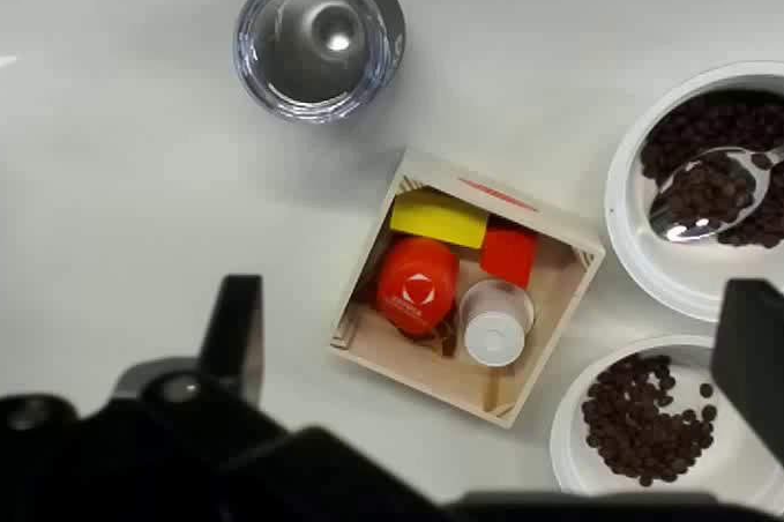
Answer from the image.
(1) Compared to 8 cm, is the small wooden box wider?
Solution: yes
(2) From where this photo was taken, how far away is the small wooden box? Give it in cm. Reply in plain English.
Solution: Approximately 56.5 cm.
